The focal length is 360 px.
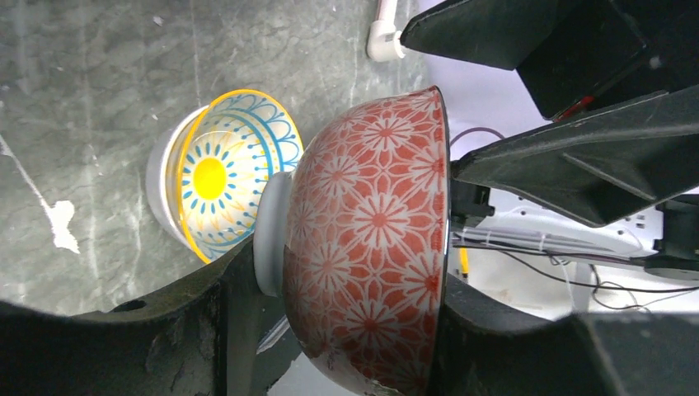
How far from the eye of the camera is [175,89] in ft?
0.868

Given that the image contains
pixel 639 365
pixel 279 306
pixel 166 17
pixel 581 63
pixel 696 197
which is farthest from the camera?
pixel 696 197

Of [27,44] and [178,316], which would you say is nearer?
[178,316]

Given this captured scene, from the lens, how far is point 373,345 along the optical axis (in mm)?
86

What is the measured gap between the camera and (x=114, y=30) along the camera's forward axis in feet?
0.751

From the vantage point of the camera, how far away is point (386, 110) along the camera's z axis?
10.5 centimetres

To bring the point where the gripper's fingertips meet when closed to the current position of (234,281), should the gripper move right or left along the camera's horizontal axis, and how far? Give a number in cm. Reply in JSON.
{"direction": "left", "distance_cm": 2.5}

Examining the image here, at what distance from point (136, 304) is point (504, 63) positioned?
194 millimetres

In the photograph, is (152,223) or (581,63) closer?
(581,63)

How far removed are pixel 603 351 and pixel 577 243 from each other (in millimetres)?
694

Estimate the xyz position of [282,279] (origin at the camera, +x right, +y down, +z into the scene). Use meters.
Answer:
(-0.021, 0.025, 0.112)

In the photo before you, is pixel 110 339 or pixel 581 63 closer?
pixel 110 339

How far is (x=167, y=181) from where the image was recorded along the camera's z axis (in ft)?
0.662

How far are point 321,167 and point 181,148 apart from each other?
0.411 ft

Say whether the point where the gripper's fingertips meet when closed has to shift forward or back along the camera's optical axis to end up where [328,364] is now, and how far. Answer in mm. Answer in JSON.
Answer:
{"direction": "back", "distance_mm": 54}

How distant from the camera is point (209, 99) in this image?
11.39 inches

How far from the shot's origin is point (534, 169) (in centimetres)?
12.9

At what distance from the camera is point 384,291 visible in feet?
0.273

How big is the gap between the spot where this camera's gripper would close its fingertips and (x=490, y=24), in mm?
120

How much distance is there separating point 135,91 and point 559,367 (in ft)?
0.918

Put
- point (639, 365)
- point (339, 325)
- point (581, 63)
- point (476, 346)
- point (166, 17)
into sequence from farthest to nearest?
point (166, 17) → point (581, 63) → point (339, 325) → point (476, 346) → point (639, 365)

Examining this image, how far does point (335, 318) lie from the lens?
0.088 m

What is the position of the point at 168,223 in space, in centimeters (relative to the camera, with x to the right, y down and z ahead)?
(-11.1, 1.4, 21.9)

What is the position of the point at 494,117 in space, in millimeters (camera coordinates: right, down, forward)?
(284, -161, 691)

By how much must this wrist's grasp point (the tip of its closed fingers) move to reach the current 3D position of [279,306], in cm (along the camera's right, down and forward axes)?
(-6.5, 9.2, 21.6)

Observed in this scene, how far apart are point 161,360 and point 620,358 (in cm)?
6.5

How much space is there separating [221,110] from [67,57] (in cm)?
9.1
